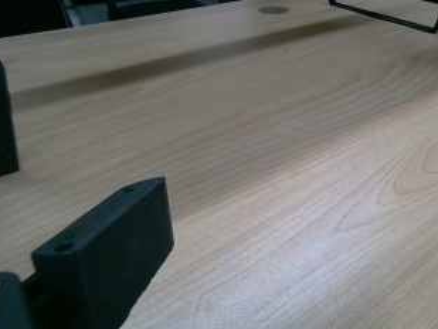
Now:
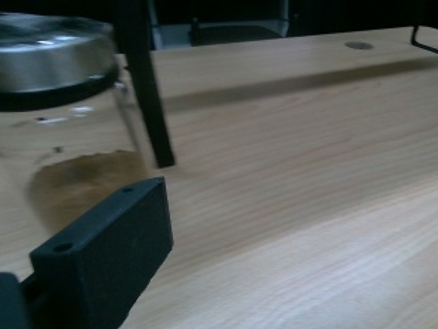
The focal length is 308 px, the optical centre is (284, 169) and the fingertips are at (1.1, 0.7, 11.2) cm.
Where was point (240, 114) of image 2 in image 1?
[119, 99]
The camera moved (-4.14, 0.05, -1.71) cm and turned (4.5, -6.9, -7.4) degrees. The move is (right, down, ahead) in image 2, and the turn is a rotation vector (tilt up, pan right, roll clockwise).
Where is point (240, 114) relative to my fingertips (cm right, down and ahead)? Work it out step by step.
Match in image 1: (119, 99)
Lens distortion: small
With the camera's turn undone = (119, 99) rotated by (-4.5, 6.9, 7.4) degrees = (174, 110)
Shift in x = 174 − 240 = -66 px
Pixels from centre = 174 − 284 = -110 px
Depth = (focal length × move right − pixels from centre × move ahead) ÷ shift = (308 × (-4.14) − (-110) × (-1.71)) ÷ (-66) = (-1275.12 − 188.1) ÷ (-66) = -1463.22 ÷ (-66) = 22.2 cm
Right of the camera = (x − centre x) × depth ÷ focal length = (240 − 284) × 22.2 ÷ 308 = -3.2 cm
Down from the camera = (y − centre y) × depth ÷ focal length = (114 − 169) × 22.2 ÷ 308 = -4.0 cm
From the fingertips = (right, down, depth) − fingertips = (-3.2, -4.0, 22.2) − (1.1, 0.7, 11.2) = (-4.3, -4.7, 11.0) cm
Would the fingertips close on that exact spot? no
